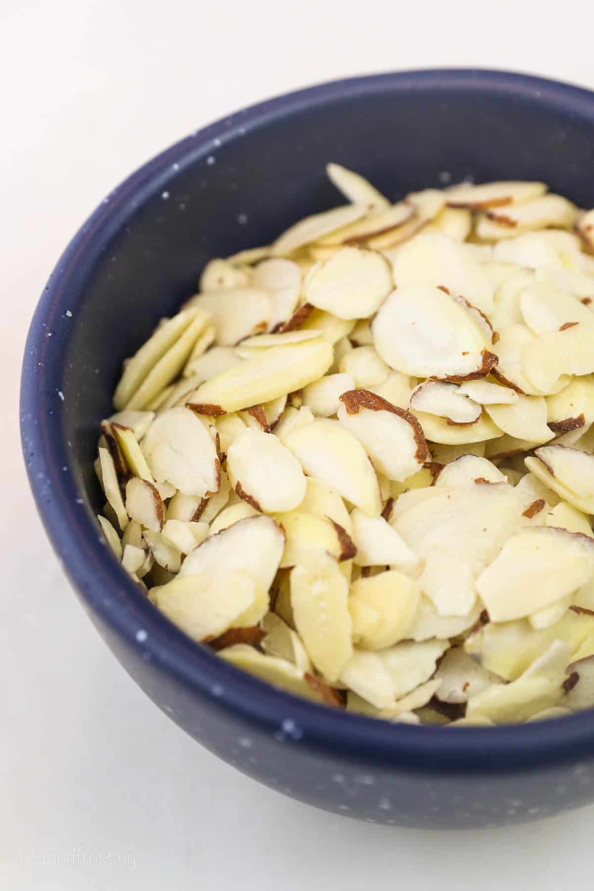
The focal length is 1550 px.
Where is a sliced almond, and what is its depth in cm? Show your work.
Pixel: (267, 376)
Edges: (196, 401), (331, 351)
Apparent span = sqrt((331 - 196)^2 + (401 - 351)^2) = 144 px
True span ≈ 2.0 cm
Depth = focal length * true span / apparent span = 1550 * 2.0 / 144 = 21.5 cm
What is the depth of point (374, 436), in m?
0.21
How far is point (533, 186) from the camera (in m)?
0.24
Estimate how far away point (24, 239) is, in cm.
28.4
